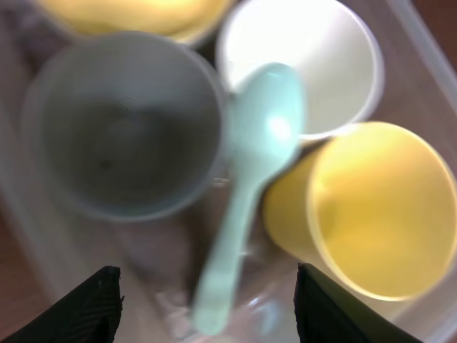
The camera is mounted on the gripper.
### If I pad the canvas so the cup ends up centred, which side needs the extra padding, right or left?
left

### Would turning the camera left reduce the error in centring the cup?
yes

